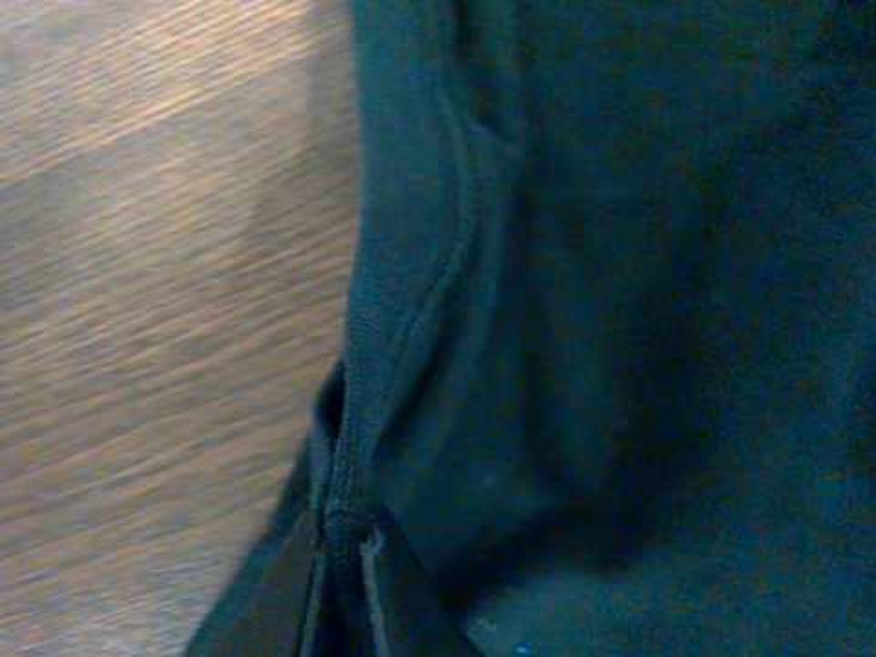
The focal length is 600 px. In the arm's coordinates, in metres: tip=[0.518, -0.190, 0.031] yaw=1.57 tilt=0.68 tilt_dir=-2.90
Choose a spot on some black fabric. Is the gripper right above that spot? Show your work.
Black fabric: pixel (628, 398)
Where the gripper would land: (376, 516)
Gap right in the image ~ 0.053 m
Gap up in the image ~ 0.025 m
Image right, in the arm's axes = (cos(yaw), sin(yaw)) = (cos(1.57), sin(1.57)) = (0.001, 1.000)
Image up, in the arm's axes = (-sin(yaw), cos(yaw)) = (-1.000, 0.001)
Move = gap right * image right + gap up * image up = 0.053 * (0.001, 1.000) + 0.025 * (-1.000, 0.001) = (-0.025, 0.053) m
Target = tip + move = (0.518, -0.190) + (-0.025, 0.053) = (0.493, -0.137) m
Distance to move = sqrt((-0.025)**2 + 0.053**2) = 0.059 m
Lined up (within 0.02 m)? 0.059 >= 0.02, so no
